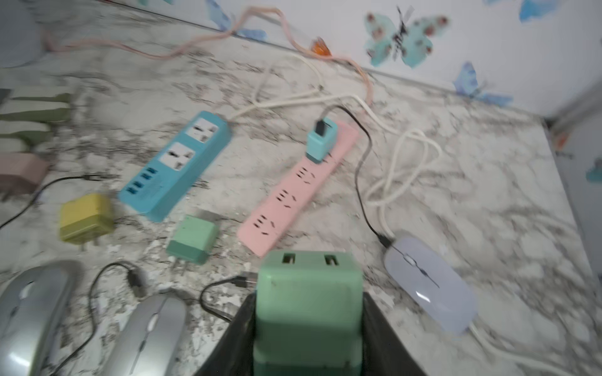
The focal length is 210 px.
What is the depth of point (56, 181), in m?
0.284
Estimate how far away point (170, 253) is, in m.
0.235
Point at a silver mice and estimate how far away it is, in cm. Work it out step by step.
Location: (417, 268)
Edge pixels: (413, 298), (447, 264)
Apparent span = √((447 − 413)² + (298 − 264)²) = 48 px
Actual span ≈ 5.6 cm
Depth = focal length × actual span / apparent span = 210 × 5.6 / 48 = 24.5 cm
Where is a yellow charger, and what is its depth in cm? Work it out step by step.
Location: (86, 214)
Edge pixels: (77, 198), (92, 239)
Apparent span = √((92 − 77)² + (239 − 198)²) = 44 px
Actual span ≈ 4.9 cm
Depth = focal length × actual span / apparent span = 210 × 4.9 / 44 = 23.4 cm
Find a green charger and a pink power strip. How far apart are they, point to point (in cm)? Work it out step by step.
Green charger: at (310, 285), depth ≈ 7.5 cm
Pink power strip: at (270, 220), depth ≈ 25.8 cm
Gap in the image plane ≈ 4.2 cm
Depth gap = 25.8 − 7.5 = 18.3 cm
Straight-line distance = √(gap in the image plane² + depth gap²) = √(4.2² + 18.3²) = 18.8 cm
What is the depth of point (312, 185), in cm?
28.2
